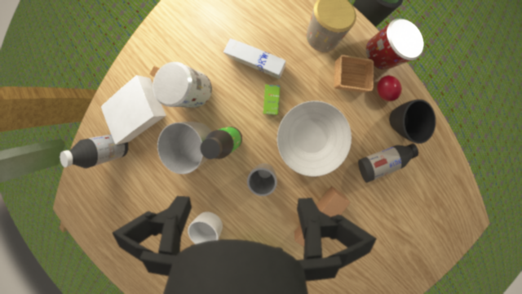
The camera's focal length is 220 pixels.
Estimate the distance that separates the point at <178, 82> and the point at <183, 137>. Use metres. 0.15
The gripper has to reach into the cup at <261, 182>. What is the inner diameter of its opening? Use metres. 0.04
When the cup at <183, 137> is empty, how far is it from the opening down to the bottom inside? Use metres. 0.08
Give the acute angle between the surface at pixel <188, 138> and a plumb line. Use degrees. 90
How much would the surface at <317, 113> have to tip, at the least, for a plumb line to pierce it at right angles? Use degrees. 39
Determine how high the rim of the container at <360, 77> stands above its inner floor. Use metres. 0.04
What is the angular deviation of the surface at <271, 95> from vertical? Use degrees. 90
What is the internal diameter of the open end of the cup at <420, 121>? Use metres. 0.07
